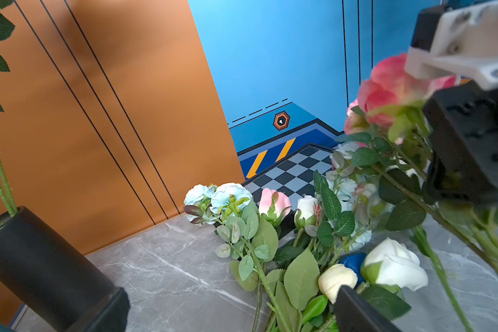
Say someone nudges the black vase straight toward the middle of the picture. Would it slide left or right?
right
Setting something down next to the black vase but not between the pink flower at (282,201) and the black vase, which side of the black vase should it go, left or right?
left
